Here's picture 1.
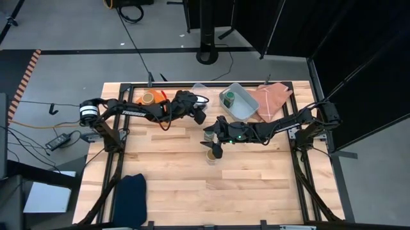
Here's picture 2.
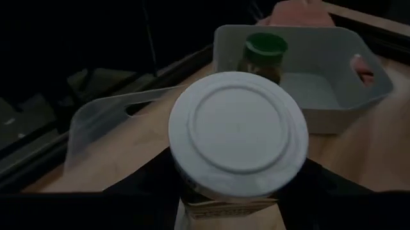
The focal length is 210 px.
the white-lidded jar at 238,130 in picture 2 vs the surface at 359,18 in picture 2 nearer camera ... the white-lidded jar at 238,130 in picture 2
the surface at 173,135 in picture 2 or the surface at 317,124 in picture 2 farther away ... the surface at 317,124 in picture 2
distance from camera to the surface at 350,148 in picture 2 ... 0.266 meters
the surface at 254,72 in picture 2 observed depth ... 0.225 meters
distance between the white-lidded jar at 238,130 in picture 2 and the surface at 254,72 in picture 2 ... 0.172 meters
